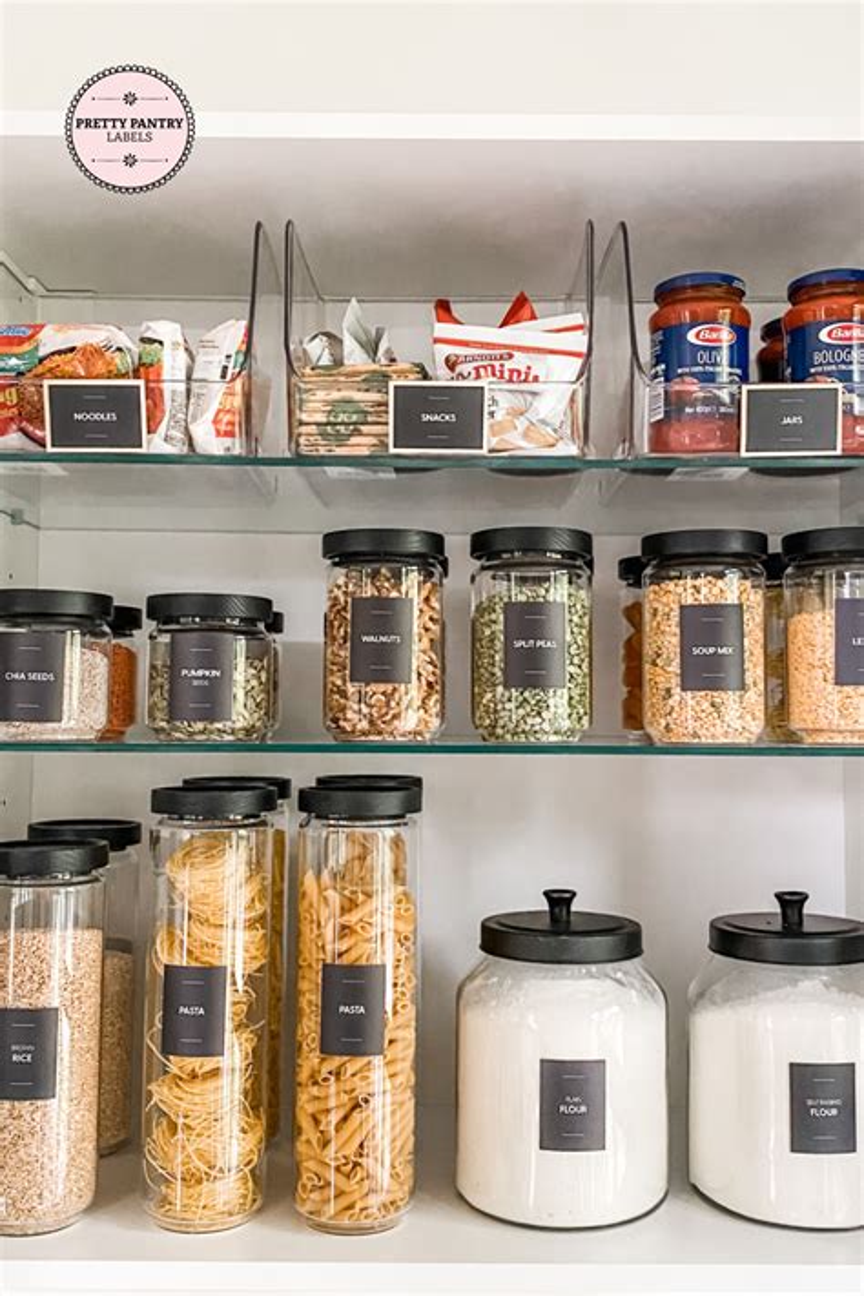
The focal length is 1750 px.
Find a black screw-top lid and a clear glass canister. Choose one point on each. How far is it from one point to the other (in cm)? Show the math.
Black screw-top lid: pixel (560, 934), depth: about 131.8 cm
Clear glass canister: pixel (356, 1005), depth: about 129.1 cm
Offset in the image plane: about 16.0 cm
Depth offset = 131.8 - 129.1 = 2.7 cm
Straight-line distance = sqrt(offset in the image plane^2 + depth offset^2) = sqrt(16.0^2 + 2.7^2) = 16.2 cm
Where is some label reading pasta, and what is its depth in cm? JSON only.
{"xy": [352, 1008], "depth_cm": 129.1}
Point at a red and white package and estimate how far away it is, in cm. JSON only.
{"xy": [518, 374], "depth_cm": 133.9}
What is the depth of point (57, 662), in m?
1.321
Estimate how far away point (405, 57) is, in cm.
131.5
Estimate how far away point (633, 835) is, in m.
1.569
